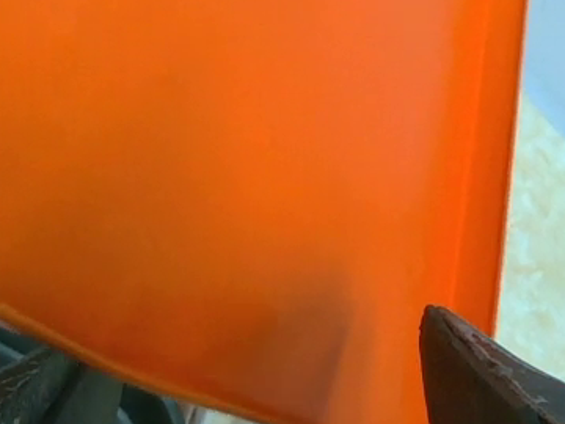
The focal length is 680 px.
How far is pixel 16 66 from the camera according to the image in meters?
0.12

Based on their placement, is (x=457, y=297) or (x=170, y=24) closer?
(x=170, y=24)

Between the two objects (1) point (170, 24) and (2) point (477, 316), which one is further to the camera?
(2) point (477, 316)

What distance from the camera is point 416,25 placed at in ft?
0.71

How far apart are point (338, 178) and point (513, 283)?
399 mm

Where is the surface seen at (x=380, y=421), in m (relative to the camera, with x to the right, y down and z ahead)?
(0.025, 0.053, 0.171)

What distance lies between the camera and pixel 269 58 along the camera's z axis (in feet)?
0.56

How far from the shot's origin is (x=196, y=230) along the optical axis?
5.71 inches

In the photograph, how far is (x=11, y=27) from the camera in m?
0.12

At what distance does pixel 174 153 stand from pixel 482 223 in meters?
0.10

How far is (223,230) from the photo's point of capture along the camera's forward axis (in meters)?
0.15

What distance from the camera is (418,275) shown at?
0.19 meters

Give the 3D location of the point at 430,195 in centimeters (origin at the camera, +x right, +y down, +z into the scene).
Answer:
(4.5, -0.5, 20.4)

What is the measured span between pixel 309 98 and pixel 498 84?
83 millimetres

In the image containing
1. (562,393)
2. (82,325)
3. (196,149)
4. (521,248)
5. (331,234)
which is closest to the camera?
(562,393)

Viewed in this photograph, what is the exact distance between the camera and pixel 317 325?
0.16m

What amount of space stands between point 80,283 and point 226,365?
0.04 meters

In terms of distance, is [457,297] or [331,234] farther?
[457,297]

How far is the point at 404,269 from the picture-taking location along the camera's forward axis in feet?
0.62

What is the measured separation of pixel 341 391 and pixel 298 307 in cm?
2.4

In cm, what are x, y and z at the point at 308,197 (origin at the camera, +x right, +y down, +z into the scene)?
(0.7, -0.4, 17.0)

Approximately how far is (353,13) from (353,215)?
0.06 m

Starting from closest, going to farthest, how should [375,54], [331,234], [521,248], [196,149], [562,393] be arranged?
1. [562,393]
2. [196,149]
3. [331,234]
4. [375,54]
5. [521,248]
